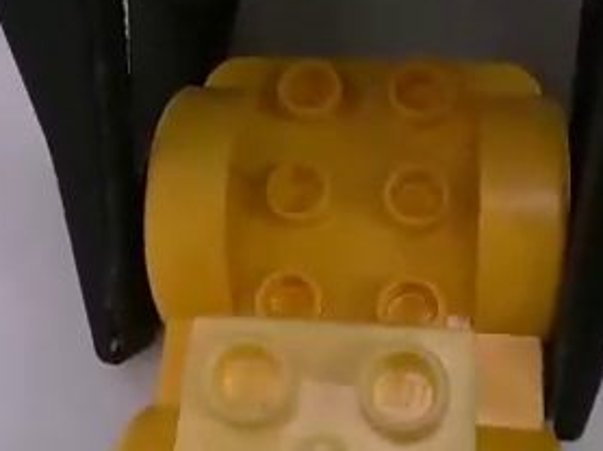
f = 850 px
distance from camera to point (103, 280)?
127 mm
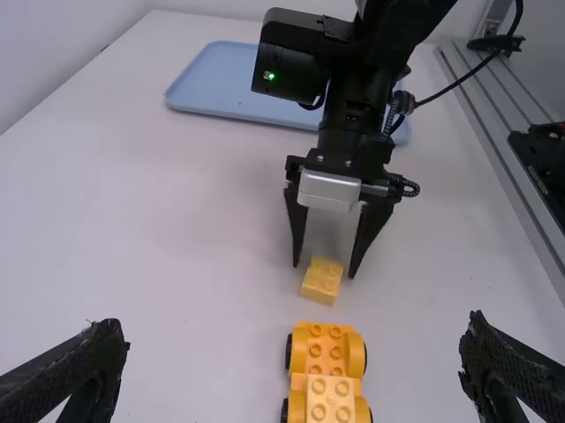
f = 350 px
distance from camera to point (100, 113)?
499 mm
